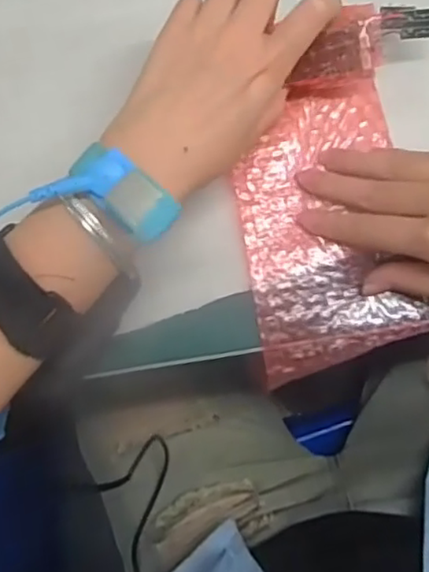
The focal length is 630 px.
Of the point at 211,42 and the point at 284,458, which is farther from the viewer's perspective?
the point at 284,458

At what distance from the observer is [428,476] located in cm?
52.6

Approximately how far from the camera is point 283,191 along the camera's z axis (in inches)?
13.73

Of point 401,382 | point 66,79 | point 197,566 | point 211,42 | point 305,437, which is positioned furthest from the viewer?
point 305,437

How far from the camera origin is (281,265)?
1.126ft

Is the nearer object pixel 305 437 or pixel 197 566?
pixel 197 566

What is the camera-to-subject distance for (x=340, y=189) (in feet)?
1.09

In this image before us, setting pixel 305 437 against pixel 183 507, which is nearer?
pixel 183 507

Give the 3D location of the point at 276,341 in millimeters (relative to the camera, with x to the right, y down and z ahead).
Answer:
(33, 26, 345)

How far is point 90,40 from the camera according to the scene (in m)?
0.38

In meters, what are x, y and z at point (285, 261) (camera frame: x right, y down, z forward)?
(0.038, -0.015, 0.343)

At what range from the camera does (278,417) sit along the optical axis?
66.1cm

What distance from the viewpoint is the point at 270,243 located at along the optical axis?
344 mm

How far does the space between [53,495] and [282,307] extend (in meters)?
0.77

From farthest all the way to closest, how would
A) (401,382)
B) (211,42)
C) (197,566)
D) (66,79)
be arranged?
(401,382) → (197,566) → (66,79) → (211,42)

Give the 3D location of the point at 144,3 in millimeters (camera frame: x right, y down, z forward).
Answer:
(-45, -179, 373)

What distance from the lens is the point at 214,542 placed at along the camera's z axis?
21.04 inches

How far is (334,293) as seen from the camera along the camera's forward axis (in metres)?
0.34

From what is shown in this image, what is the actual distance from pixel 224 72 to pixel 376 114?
0.11 m

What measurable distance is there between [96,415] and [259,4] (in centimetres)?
42.6

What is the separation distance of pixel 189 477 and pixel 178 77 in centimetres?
39.3

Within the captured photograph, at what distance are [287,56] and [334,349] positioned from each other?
0.16 m

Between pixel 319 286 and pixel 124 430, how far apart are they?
0.31 metres
